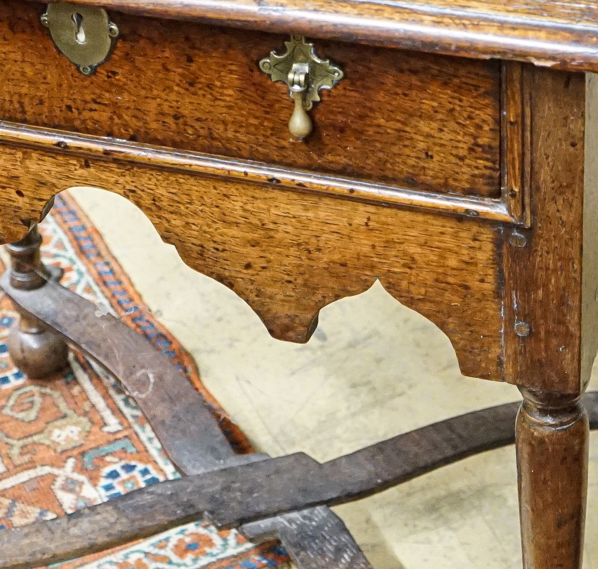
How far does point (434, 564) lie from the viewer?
2062mm

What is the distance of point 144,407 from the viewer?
2110 millimetres

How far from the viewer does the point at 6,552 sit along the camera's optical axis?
1.87 meters

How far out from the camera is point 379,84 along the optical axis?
129cm

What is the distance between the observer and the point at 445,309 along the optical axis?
4.57ft

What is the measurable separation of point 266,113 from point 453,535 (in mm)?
891

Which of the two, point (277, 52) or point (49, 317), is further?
point (49, 317)

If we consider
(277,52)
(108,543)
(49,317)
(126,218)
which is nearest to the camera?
(277,52)

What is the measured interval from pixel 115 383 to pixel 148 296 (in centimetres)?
19

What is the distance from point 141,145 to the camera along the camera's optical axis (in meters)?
1.40

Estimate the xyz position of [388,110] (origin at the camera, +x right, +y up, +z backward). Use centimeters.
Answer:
(6, 13, -130)

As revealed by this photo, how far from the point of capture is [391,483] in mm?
1969

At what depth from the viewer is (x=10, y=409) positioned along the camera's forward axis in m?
2.27

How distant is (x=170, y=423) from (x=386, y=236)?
785 mm

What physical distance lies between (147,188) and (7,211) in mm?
137

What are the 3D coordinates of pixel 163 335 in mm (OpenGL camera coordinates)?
(-181, -68, -2367)

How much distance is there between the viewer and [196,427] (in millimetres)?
2091

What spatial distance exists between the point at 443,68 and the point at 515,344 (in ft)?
0.80

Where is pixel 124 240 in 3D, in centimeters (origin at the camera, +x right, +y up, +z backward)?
(-25, 6, -256)

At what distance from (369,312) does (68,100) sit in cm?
107

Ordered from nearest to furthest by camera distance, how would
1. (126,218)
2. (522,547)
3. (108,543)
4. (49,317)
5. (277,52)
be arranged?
(277,52), (522,547), (108,543), (49,317), (126,218)

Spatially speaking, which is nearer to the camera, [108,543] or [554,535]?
[554,535]

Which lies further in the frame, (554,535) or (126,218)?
(126,218)
